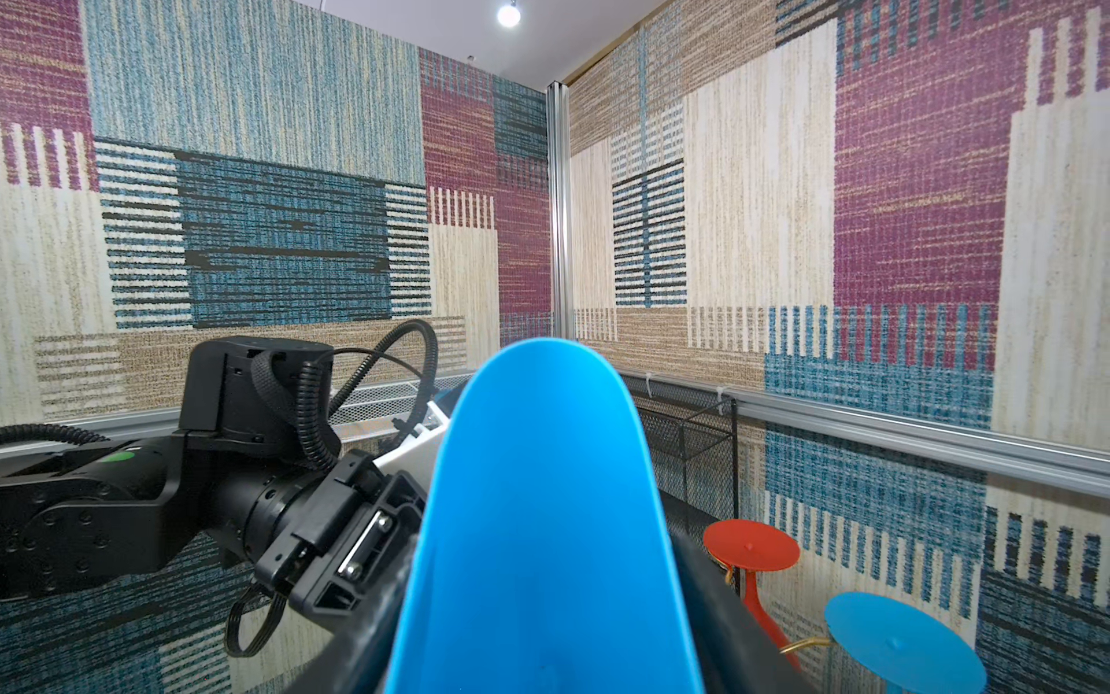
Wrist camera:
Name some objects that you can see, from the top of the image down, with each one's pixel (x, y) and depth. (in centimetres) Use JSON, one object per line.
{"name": "red round stool", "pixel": [752, 547], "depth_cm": 34.1}
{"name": "blue round stool", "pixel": [912, 651], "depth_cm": 23.7}

